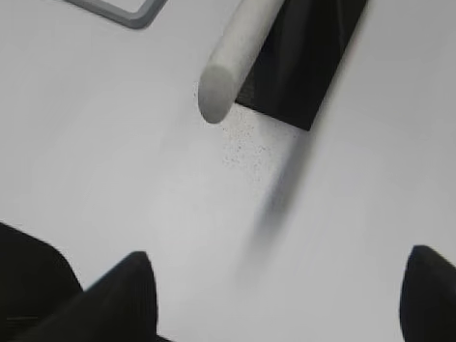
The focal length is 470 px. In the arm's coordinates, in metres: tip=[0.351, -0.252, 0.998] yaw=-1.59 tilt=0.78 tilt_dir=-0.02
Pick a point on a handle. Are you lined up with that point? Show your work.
Handle: pixel (242, 42)
Where the gripper would land if lowered straight down: (276, 335)
Error right in the image ≈ -0.017 m
Error up in the image ≈ 0.129 m
Image right, in the arm's axes = (cos(yaw), sin(yaw)) = (cos(-1.59), sin(-1.59)) = (-0.019, -1.000)
Image up, in the arm's axes = (-sin(yaw), cos(yaw)) = (1.000, -0.019)
Move = error right × image right + error up × image up = -0.017 × (-0.019, -1.000) + 0.129 × (1.000, -0.019) = (0.129, 0.015) m
Goal = tip + move = (0.351, -0.252) + (0.129, 0.015) = (0.480, -0.237) m
Distance to move = √(0.129² + 0.015²) = 0.130 m
Lined up (within 0.02 m)? 0.130 ≥ 0.02, so no
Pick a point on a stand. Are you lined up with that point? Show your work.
Stand: pixel (304, 61)
Where the gripper would land if lowered straight down: (276, 335)
Error right in the image ≈ 0.024 m
Error up in the image ≈ 0.216 m
Image right, in the arm's axes = (cos(yaw), sin(yaw)) = (cos(-1.59), sin(-1.59)) = (-0.019, -1.000)
Image up, in the arm's axes = (-sin(yaw), cos(yaw)) = (1.000, -0.019)
Move = error right × image right + error up × image up = 0.024 × (-0.019, -1.000) + 0.216 × (1.000, -0.019) = (0.216, -0.028) m
Goal = tip + move = (0.351, -0.252) + (0.216, -0.028) = (0.567, -0.280) m
Distance to move = √(0.216² + (-0.028)²) = 0.218 m
Lined up (within 0.02 m)? 0.218 ≥ 0.02, so no
